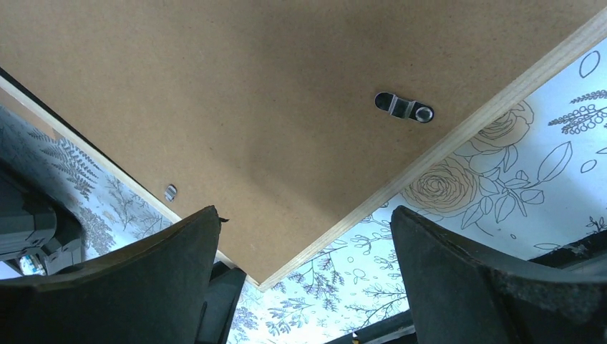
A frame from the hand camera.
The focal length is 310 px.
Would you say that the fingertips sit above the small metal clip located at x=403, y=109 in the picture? no
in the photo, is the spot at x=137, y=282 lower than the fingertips yes
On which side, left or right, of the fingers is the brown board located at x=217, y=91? left
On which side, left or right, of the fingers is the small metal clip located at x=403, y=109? right
